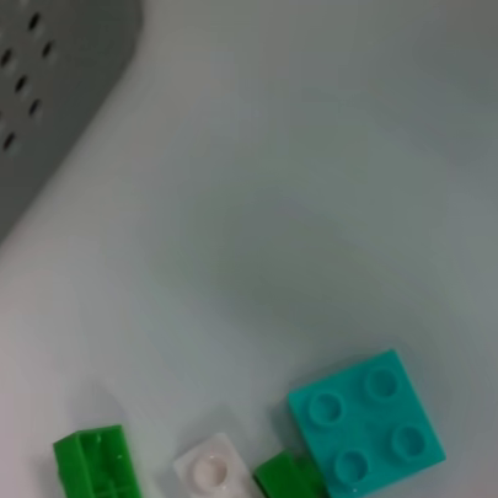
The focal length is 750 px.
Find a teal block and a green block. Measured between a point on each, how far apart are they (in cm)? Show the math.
Teal block: at (360, 418), depth ≈ 18.8 cm
Green block: at (94, 458), depth ≈ 18.3 cm
Gap across the image ≈ 6.6 cm
Depth gap = 18.8 - 18.3 = 0.5 cm
Distance = √(gap across the image² + depth gap²) = √(6.6² + 0.5²) = 6.6 cm
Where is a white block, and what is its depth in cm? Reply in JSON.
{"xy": [213, 474], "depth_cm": 18.4}
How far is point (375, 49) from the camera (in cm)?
22.2
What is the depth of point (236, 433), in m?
0.195
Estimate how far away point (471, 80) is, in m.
0.221
